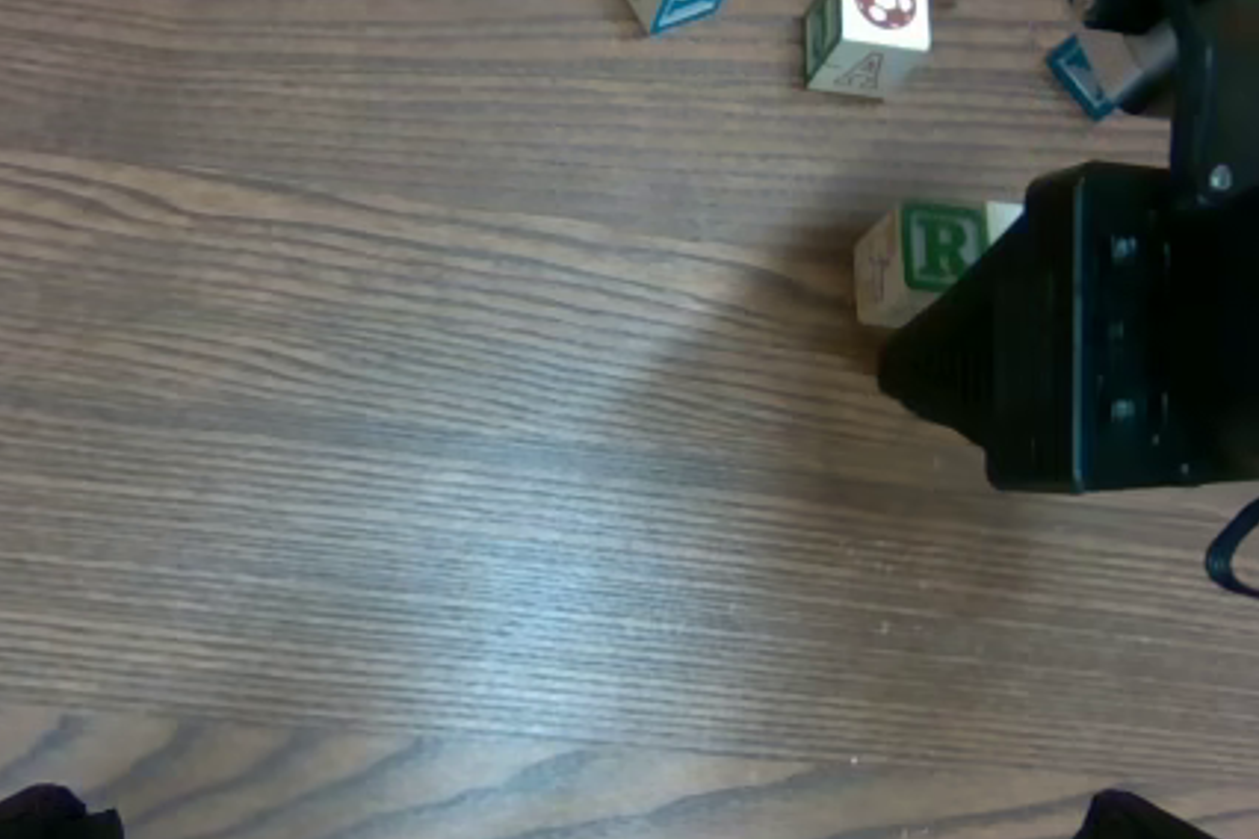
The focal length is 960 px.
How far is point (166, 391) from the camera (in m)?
0.276
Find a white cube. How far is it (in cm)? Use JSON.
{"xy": [867, 19], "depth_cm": 30.6}
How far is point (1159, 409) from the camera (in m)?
0.196
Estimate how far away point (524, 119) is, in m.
0.311
